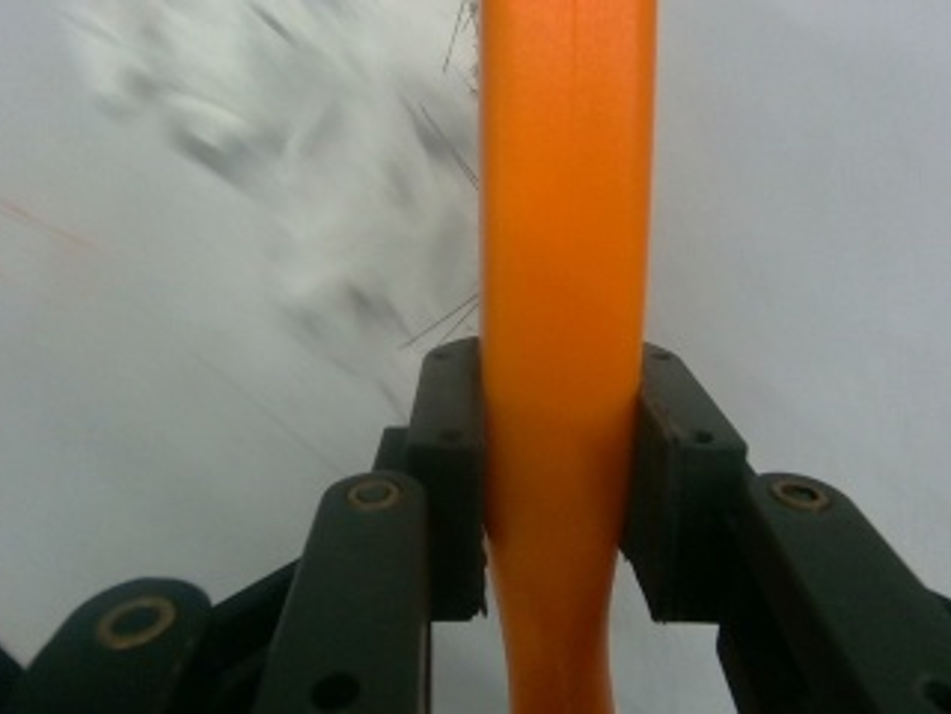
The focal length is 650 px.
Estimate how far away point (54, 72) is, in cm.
22.9
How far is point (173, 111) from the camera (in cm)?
21.9
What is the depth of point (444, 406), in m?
0.085
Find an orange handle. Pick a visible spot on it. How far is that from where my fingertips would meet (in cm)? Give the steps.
Where the fingertips would meet: at (540, 394), depth ≈ 11.2 cm
Orange handle: at (566, 52), depth ≈ 7.7 cm
Ahead = object depth − fingertip depth = 7.7 − 11.2 = -3.5 cm
Right of the fingertips ≈ 0.0 cm
Down from the fingertips ≈ -4.3 cm
Straight-line distance = √(ahead² + right² + down²) = √((-3.5)² + 0.0² + (-4.3)²) = 5.5 cm
